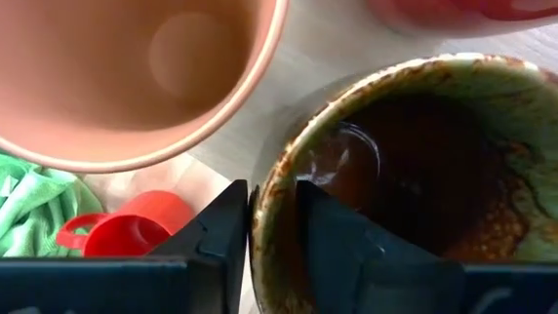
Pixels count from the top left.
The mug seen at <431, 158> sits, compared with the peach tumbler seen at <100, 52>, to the right in the photo.
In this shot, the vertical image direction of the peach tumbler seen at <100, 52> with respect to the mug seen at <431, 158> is up.
